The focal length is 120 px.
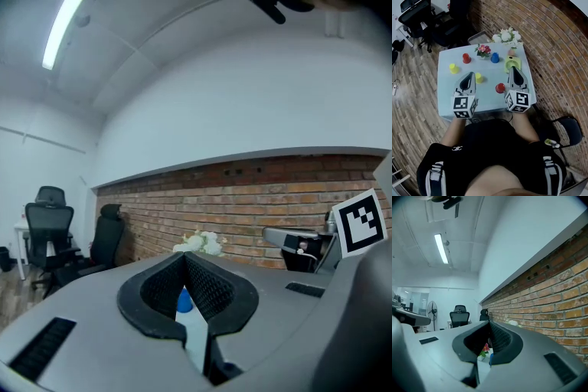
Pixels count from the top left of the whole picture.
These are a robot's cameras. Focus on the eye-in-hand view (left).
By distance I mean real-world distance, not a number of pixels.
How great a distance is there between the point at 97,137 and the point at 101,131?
16.7 cm

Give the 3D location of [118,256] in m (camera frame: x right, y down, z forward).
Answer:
(-0.966, 0.788, 1.182)

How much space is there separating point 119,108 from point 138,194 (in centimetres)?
182.9

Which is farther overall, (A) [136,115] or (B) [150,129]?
(A) [136,115]

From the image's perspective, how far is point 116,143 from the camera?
1280 mm

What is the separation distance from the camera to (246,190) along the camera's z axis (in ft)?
2.179

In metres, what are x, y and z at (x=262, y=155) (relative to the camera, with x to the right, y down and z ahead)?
(0.366, -0.215, 0.578)

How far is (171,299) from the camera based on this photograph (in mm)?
81

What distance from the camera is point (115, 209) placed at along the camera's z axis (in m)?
0.997

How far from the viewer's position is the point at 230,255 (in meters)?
0.651

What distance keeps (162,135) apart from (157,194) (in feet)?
1.669

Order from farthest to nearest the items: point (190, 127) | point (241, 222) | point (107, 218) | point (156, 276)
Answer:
point (107, 218) > point (190, 127) > point (241, 222) > point (156, 276)

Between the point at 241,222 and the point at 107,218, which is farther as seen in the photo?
the point at 107,218

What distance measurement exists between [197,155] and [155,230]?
0.697 m

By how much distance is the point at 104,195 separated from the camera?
156.6cm

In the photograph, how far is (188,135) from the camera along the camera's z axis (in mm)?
727

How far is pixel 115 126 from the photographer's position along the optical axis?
1446 millimetres

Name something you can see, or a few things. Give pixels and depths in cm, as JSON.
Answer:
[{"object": "blue cup", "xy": [185, 302], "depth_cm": 33.6}]
